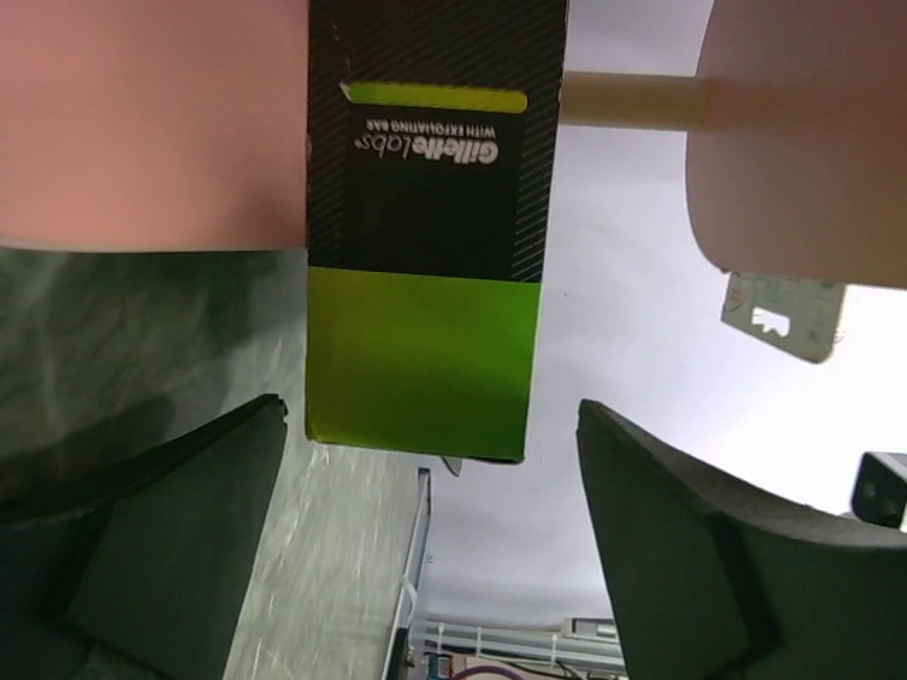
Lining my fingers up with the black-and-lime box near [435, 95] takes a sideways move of 0.2 centimetres right.
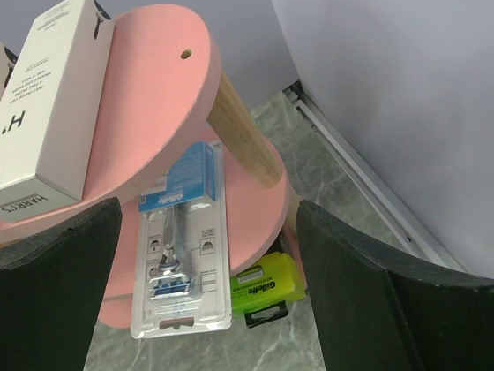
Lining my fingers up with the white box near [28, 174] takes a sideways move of 8.8 centimetres left.
